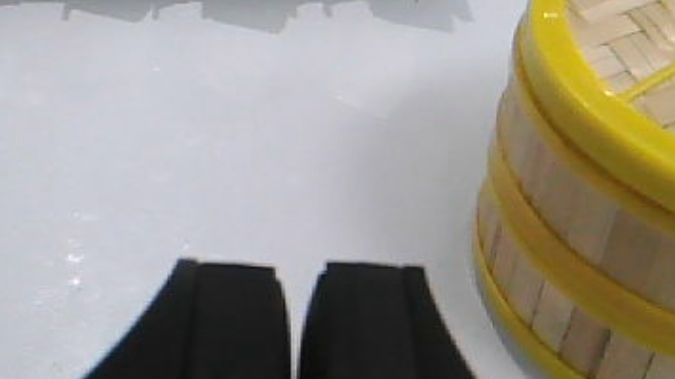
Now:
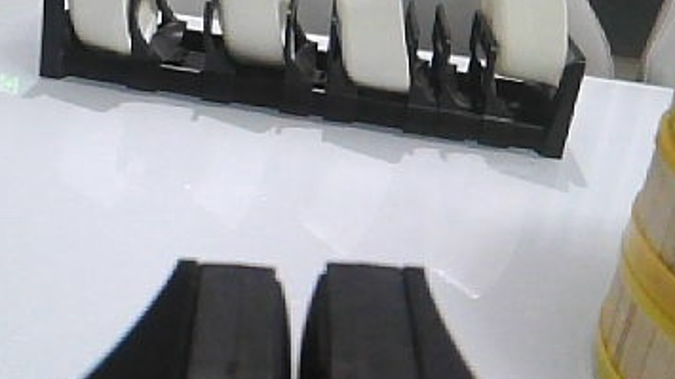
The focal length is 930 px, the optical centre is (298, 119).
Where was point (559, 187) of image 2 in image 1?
[446, 27]
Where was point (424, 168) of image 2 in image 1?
[310, 31]
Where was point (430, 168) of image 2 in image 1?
[315, 30]
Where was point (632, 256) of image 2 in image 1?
[496, 177]
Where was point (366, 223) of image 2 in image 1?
[252, 123]
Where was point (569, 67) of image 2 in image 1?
out of view
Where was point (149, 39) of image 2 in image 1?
out of view
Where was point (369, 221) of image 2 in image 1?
[256, 120]
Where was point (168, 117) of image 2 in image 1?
[37, 19]
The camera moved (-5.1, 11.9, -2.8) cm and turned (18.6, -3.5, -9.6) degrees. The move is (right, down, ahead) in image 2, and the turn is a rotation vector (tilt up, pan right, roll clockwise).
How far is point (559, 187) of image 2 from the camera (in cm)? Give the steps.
Same point in image 1: (446, 27)
Lens distortion: small
With the camera's turn undone = (446, 27) rotated by (-18.6, 3.5, 9.6) degrees = (498, 365)
Parallax in y = 365 - 187 = 178 px
Pixels from centre = 365 - 119 = 246 px
Depth = (focal length * move down - pixels from centre * move ahead) / parallax = (930 * 11.9 - 246 * (-2.8)) / 178 = (11067 - (-688.8)) / 178 = 11755.8 / 178 = 66.0 cm
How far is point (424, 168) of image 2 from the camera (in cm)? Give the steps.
Same point in image 1: (310, 31)
Lens distortion: small
With the camera's turn undone = (310, 31) rotated by (-18.6, 3.5, 9.6) degrees = (357, 344)
Parallax in y = 344 - 168 = 176 px
Pixels from centre = 344 - 119 = 225 px
Depth = (focal length * move down - pixels from centre * move ahead) / parallax = (930 * 11.9 - 225 * (-2.8)) / 176 = (11067 - (-630)) / 176 = 11697 / 176 = 66.5 cm
